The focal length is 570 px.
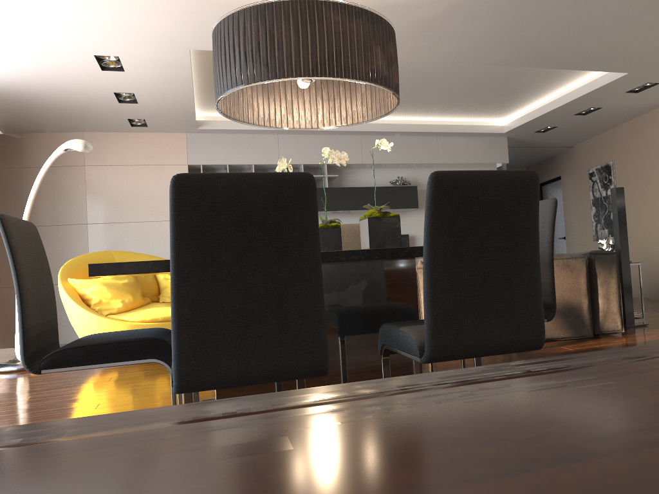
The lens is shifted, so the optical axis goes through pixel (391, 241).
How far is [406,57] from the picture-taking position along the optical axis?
196 inches

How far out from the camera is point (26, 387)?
3.94m

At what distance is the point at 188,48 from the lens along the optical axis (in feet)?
14.7

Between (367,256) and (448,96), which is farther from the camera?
(448,96)

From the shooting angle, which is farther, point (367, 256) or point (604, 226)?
point (604, 226)

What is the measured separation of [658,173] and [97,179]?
7042 millimetres

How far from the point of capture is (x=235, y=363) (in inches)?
58.4

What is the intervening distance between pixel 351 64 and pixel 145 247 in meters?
5.57

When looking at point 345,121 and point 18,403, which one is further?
point 18,403

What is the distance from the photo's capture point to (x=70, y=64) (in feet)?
15.3

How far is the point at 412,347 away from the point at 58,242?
633cm

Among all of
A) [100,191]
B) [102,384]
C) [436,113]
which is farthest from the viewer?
[436,113]

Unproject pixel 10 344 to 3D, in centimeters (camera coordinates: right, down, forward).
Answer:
(-440, 119, 654)

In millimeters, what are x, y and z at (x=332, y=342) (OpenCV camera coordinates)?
(-255, 434, 2428)

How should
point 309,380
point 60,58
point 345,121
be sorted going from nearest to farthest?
point 309,380, point 345,121, point 60,58

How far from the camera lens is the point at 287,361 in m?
1.53

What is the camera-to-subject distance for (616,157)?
27.4 feet

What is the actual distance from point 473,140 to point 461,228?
6.90 meters

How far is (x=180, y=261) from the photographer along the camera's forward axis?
145 centimetres

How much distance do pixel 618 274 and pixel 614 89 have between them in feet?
8.96

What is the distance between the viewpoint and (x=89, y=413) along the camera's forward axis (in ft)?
9.94

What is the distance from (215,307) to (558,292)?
3.48 metres

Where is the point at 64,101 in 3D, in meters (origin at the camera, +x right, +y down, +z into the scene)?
(-3.24, -1.38, 5.61)
